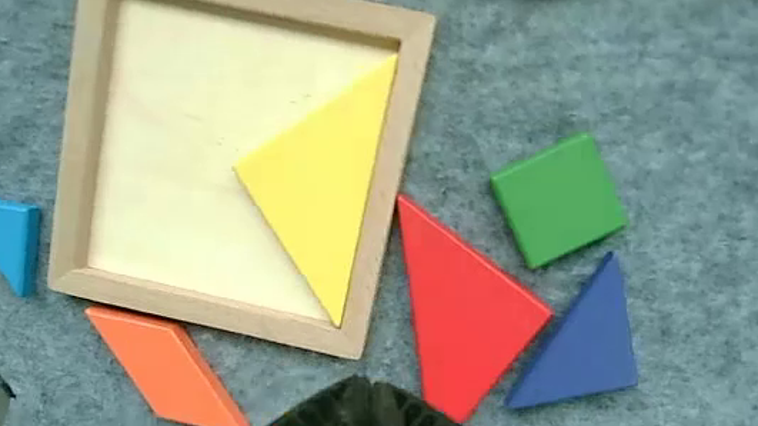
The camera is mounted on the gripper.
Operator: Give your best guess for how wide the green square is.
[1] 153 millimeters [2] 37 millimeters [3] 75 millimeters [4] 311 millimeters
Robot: 2
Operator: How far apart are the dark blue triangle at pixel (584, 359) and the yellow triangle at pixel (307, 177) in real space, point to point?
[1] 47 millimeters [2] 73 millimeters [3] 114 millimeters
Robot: 3
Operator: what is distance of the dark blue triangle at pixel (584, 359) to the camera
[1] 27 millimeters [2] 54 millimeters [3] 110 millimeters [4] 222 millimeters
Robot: 4
